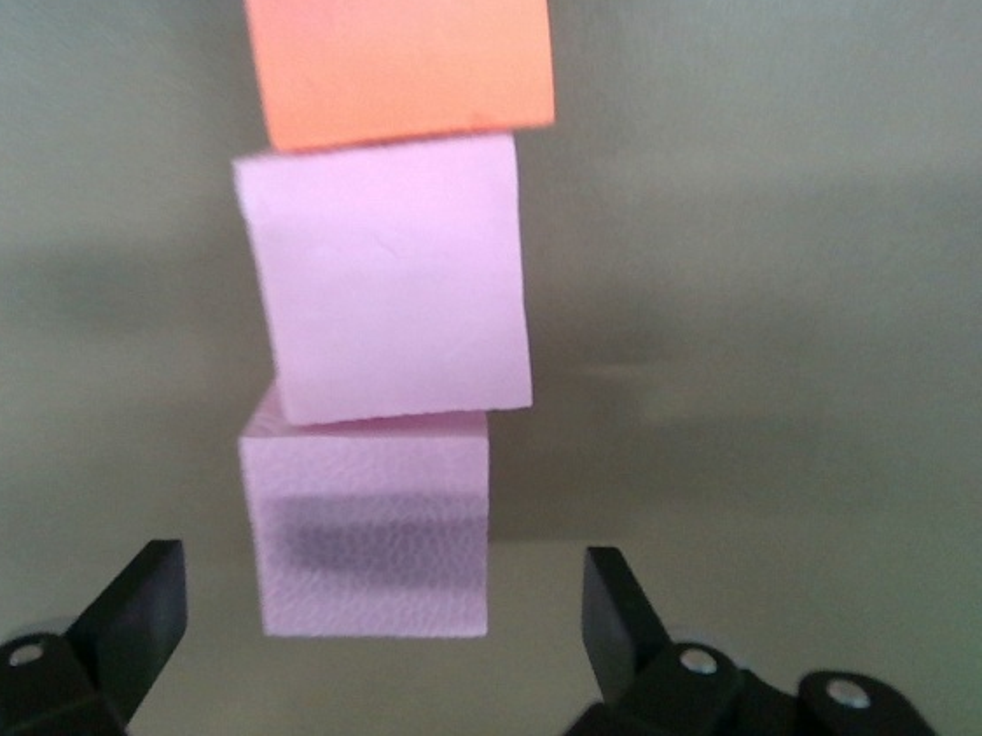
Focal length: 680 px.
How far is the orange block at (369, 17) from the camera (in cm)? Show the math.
Physical span ≈ 5.7 cm
Endpoints: (248, 25), (546, 6)
Span in pixels = sqrt((546 - 248)^2 + (25 - 6)^2) = 299 px
Distance from the camera = focal length * physical span / span in pixels = 680 * 5.7 / 299 = 13.0 cm
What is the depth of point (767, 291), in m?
0.207
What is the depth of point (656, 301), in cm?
20.9
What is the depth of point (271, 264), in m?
0.146
